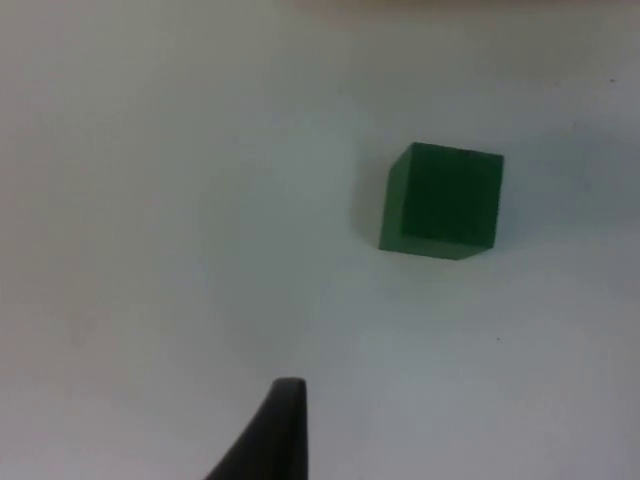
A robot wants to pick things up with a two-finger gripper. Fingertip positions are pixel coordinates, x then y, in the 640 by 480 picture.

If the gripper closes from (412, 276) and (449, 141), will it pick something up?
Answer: Yes

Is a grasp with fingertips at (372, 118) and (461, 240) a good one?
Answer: No

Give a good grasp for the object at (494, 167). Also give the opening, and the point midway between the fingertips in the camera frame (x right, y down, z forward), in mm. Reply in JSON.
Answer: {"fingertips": [[390, 146], [481, 268]], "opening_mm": 84, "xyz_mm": [62, -25, 340]}

